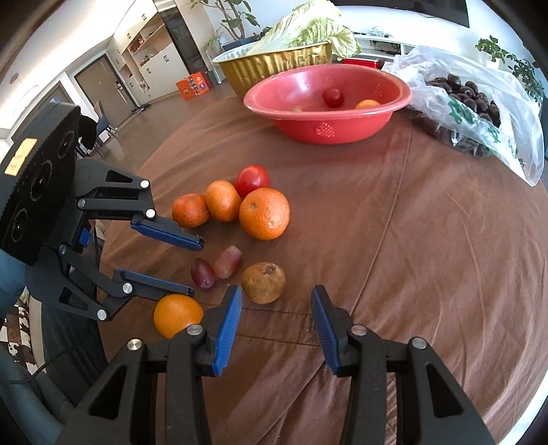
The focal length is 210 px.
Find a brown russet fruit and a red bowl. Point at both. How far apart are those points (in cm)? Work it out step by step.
Brown russet fruit: pixel (263, 282), depth ≈ 12.3 cm
Red bowl: pixel (393, 102), depth ≈ 13.6 cm
Difference in the image plane ≈ 18.5 cm
Depth difference = 13.6 - 12.3 = 1.3 cm
Distance = sqrt(difference in the image plane^2 + depth difference^2) = sqrt(18.5^2 + 1.3^2) = 18.5 cm
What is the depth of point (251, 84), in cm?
28.6
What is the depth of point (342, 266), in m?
0.137
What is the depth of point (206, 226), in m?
0.189
